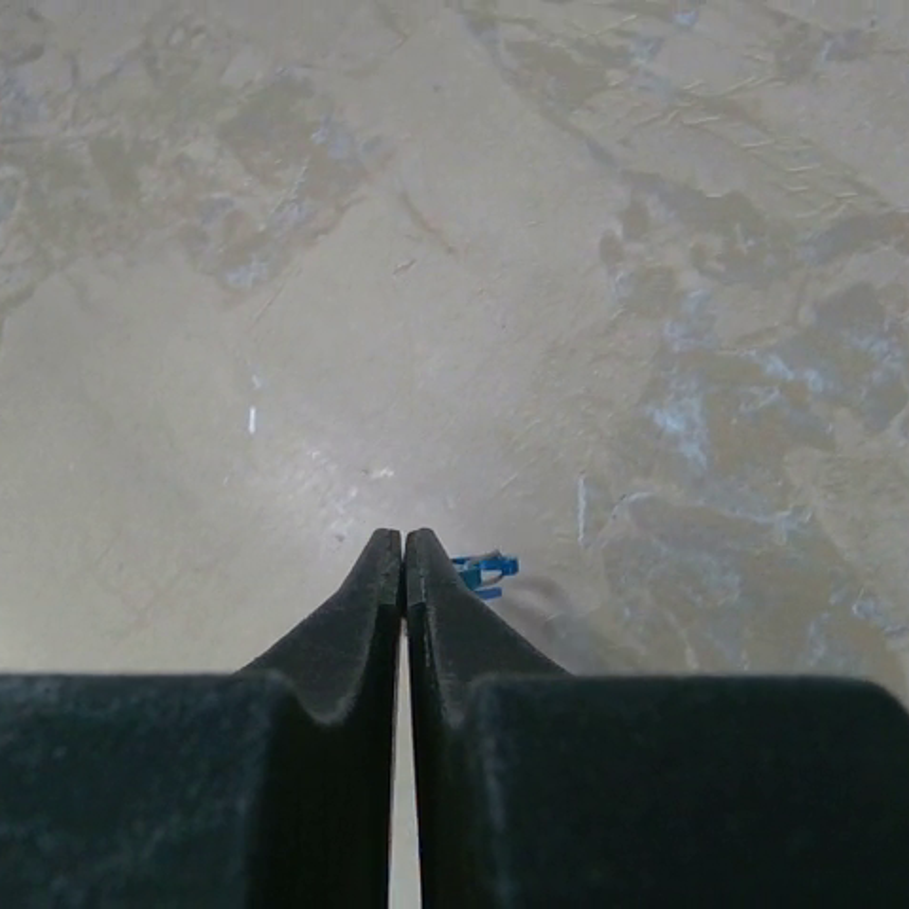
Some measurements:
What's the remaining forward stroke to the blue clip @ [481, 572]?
31 mm more.
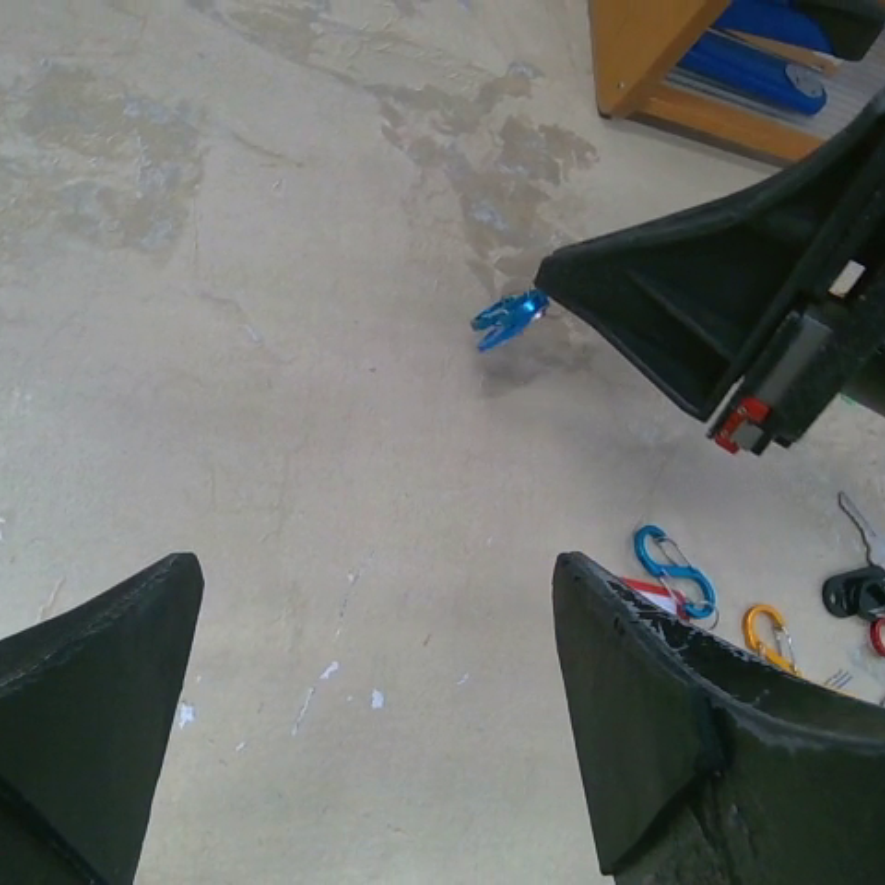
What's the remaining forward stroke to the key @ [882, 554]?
137 mm more.
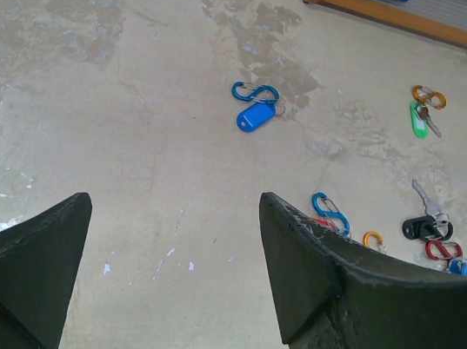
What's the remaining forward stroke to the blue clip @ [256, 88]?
203 mm more.
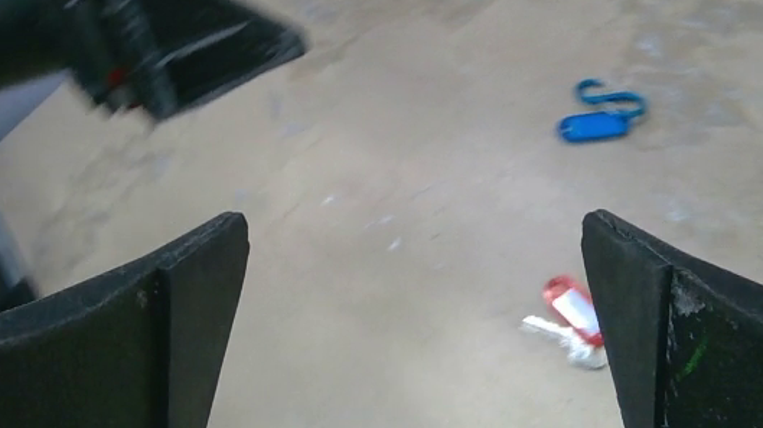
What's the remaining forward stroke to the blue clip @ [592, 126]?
183 mm more.
